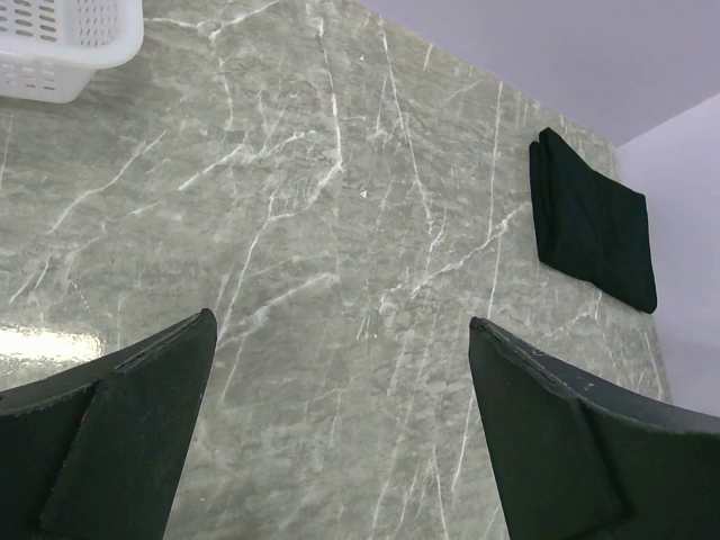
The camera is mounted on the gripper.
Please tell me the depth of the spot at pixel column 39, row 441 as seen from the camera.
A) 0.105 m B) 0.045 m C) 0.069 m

C)

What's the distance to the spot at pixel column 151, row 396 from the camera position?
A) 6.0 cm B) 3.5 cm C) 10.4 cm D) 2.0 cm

C)

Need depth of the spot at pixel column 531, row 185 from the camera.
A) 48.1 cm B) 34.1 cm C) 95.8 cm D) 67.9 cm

D)

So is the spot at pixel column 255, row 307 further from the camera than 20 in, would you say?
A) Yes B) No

B)

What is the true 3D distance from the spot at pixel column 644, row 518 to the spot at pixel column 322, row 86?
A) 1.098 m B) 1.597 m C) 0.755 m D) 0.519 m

D)

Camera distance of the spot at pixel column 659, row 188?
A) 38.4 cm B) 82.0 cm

B)

